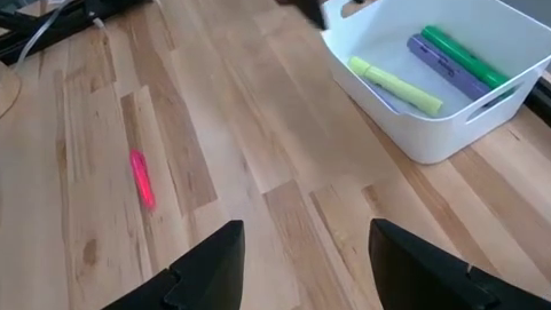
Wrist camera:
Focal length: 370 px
The point at column 223, row 105 is more remote from the camera than the point at column 510, row 262 by eighteen centimetres.
The point at column 48, row 118 is more remote from the camera than the point at column 330, row 205 by nineteen centimetres.
The point at column 404, row 69 is more remote from the camera than the point at column 299, row 296 by ten centimetres.
The camera is separated from the point at column 179, row 175 by forty-three centimetres.
A string stretched from the point at column 404, row 69 to the point at column 179, row 175 would measure twenty-eight centimetres.
